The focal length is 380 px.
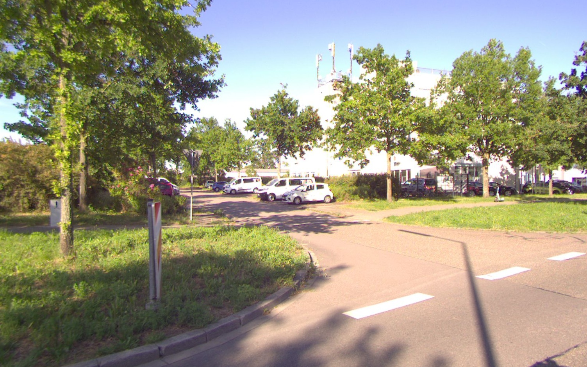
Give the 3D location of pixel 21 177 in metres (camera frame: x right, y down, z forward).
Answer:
(-9.90, -0.22, 13.31)

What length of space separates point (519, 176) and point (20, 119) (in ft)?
188

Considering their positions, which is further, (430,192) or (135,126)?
(430,192)

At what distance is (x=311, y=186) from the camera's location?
94.2 feet

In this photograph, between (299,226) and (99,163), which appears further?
(99,163)

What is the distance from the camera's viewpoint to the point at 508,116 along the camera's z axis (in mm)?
33689

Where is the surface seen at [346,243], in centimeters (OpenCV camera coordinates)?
(130, 142, 975)

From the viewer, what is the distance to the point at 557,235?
38.0 feet

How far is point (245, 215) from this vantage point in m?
18.0

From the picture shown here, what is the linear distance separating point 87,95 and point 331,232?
323 inches

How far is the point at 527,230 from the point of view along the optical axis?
42.6 feet

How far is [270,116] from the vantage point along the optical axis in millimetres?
32232

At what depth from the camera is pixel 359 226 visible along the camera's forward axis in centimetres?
1362

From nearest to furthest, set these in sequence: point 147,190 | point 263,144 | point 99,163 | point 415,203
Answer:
point 147,190
point 99,163
point 415,203
point 263,144

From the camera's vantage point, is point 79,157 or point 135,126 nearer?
point 135,126

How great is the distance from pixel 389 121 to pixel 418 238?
13.4m

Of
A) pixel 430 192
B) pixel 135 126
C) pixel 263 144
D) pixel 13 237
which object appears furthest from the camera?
pixel 263 144

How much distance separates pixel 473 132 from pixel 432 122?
789cm

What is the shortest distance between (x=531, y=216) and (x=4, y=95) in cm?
2144

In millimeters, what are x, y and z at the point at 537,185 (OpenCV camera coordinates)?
(28100, 172, 46799)

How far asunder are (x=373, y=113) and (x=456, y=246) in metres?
16.4

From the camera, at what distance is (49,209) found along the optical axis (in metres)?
11.9

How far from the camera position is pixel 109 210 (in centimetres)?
1492
